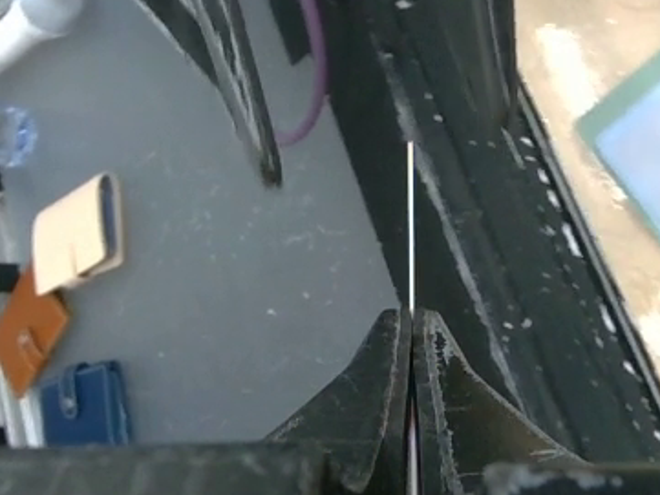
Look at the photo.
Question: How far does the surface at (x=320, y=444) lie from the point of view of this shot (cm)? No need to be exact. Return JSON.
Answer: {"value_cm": 8}

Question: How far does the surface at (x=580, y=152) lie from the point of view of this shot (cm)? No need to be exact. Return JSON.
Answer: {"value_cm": 35}

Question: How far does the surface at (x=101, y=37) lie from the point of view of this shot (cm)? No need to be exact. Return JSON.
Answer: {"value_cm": 63}

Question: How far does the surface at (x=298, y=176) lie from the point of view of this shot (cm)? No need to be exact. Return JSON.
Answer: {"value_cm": 47}

